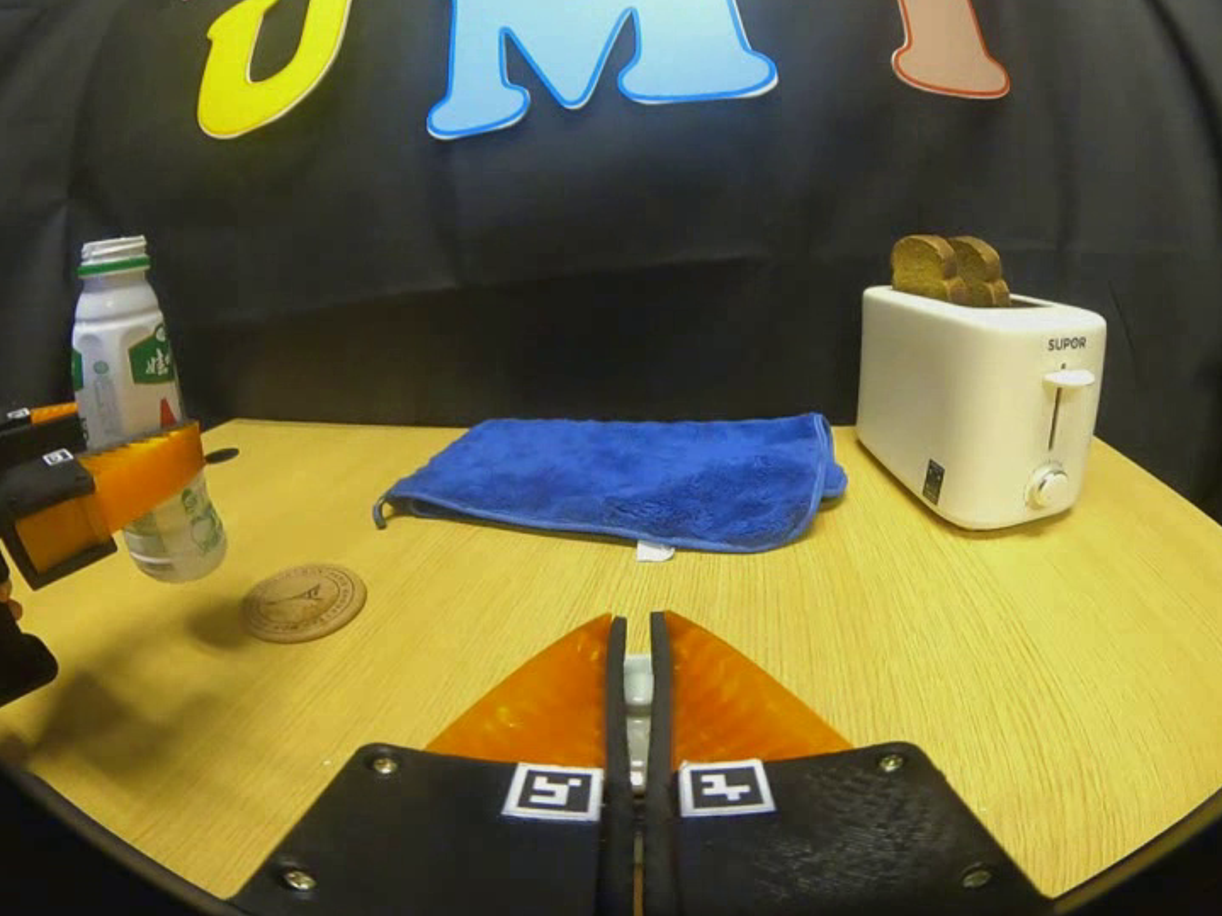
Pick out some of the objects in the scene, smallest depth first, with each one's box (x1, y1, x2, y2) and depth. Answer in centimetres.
round wooden coaster: [241, 564, 365, 642]; 27.9 cm
white toaster: [855, 286, 1105, 529]; 28.7 cm
blue towel: [374, 413, 846, 552]; 37.8 cm

